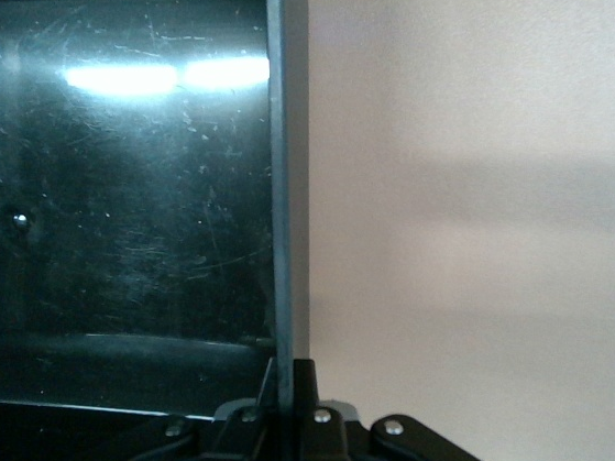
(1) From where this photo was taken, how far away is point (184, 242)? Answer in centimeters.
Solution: Somewhere near 21.9cm.
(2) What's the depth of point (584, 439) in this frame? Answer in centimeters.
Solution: Close to 23.8cm.
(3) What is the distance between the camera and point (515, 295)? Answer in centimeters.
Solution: It's roughly 21.8cm from the lens.
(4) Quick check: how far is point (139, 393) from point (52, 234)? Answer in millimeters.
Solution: About 97mm, straight-line.
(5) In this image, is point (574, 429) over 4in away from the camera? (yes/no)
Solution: yes
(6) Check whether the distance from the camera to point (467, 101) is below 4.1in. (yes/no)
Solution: no
